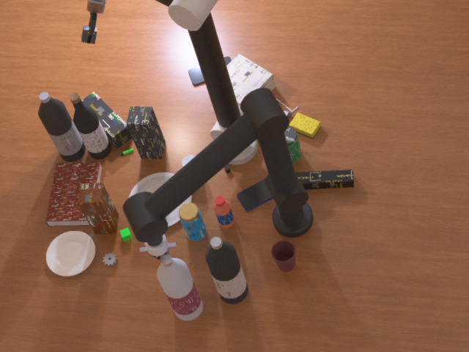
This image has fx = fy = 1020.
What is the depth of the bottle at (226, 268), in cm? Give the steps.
Physical span ≈ 8.5 cm
Edges: (211, 275), (239, 264)
Span in pixels = √((239 − 211)² + (275 − 264)²) = 30 px
Distance = focal length × physical span / span in pixels = 1020 × 8.5 / 30 = 289.0 cm
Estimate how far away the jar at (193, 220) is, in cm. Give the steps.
Physical span ≈ 6.2 cm
Edges: (182, 225), (201, 217)
Span in pixels = √((201 − 182)² + (225 − 217)²) = 21 px
Distance = focal length × physical span / span in pixels = 1020 × 6.2 / 21 = 301.1 cm
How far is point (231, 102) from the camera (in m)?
3.023
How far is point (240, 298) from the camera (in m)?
2.976
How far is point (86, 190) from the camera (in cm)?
305.1
